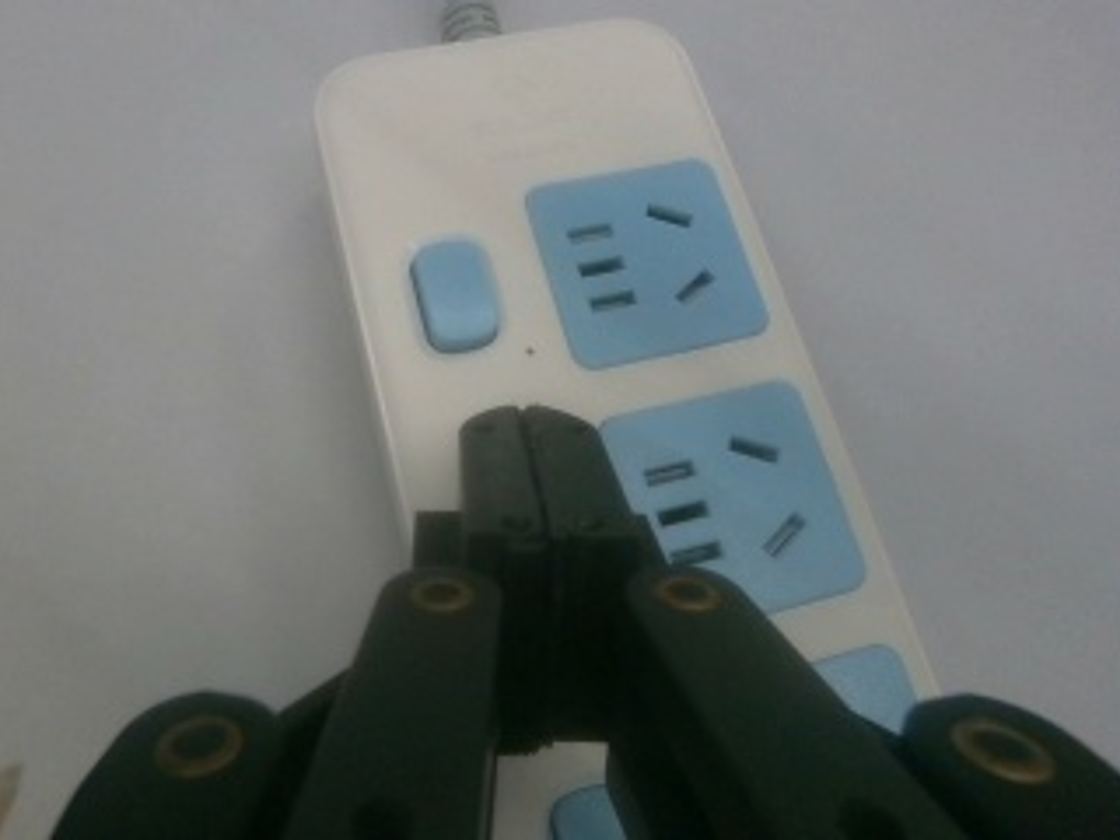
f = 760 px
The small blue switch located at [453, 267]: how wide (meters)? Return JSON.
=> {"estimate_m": 0.012}
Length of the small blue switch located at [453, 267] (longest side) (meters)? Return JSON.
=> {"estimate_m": 0.018}
